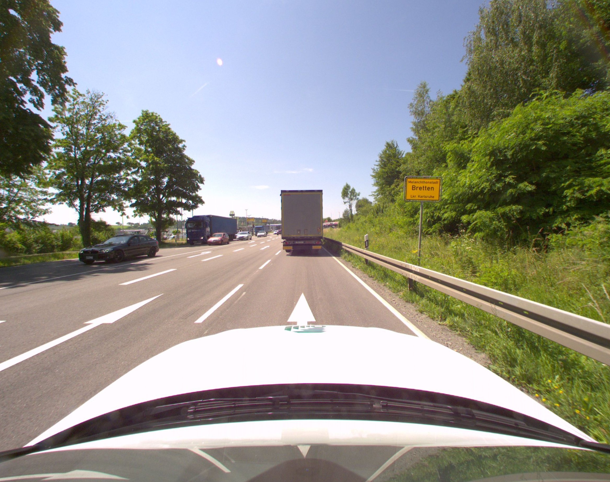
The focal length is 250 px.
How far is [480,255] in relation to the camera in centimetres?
774

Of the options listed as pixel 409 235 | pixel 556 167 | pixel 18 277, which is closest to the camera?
pixel 556 167

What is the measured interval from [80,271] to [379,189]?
42766 mm

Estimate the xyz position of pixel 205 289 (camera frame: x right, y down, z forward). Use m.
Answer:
(-2.67, 1.27, 6.81)

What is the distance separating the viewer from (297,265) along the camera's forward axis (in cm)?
1128

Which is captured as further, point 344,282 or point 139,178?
point 139,178

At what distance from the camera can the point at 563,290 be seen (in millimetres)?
5118

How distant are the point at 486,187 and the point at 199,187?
36.9m

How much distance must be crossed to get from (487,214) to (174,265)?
1272 cm

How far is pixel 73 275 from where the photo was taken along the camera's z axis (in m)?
9.42

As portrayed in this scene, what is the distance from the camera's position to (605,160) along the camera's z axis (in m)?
6.47

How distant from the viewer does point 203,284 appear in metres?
7.39

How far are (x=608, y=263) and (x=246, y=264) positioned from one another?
1090cm

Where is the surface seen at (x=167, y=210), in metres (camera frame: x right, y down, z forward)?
(-21.09, -4.66, 38.34)

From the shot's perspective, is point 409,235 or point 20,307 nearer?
point 20,307

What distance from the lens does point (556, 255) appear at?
626 centimetres

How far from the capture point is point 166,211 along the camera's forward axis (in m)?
38.7

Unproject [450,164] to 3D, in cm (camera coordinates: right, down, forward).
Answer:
(655, -342, 1139)

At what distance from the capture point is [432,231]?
43.0ft

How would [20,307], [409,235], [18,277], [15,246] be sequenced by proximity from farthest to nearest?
[15,246] → [409,235] → [18,277] → [20,307]

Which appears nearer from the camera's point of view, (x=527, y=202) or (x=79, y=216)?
(x=527, y=202)

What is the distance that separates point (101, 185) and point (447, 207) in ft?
112

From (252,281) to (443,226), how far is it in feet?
32.8
